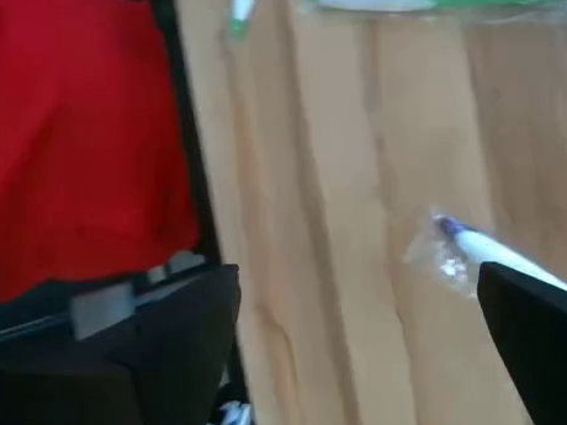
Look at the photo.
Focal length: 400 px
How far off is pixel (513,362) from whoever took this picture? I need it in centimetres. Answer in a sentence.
The scene depth at pixel (513,362) is 8.5cm.
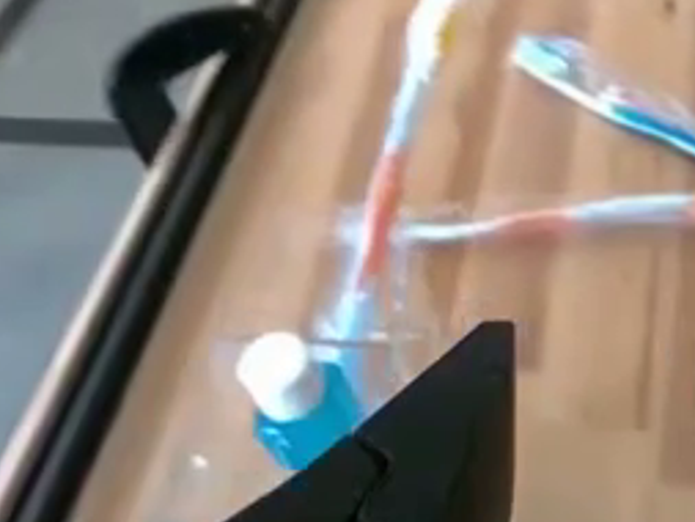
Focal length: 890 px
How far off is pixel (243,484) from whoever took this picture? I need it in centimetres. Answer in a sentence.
The scene depth at pixel (243,484) is 38.3cm.
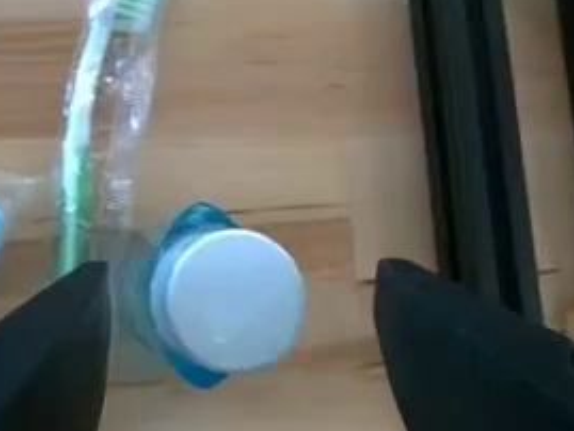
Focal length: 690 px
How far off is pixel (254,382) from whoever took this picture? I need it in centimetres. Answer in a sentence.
The scene depth at pixel (254,382) is 19.7cm.
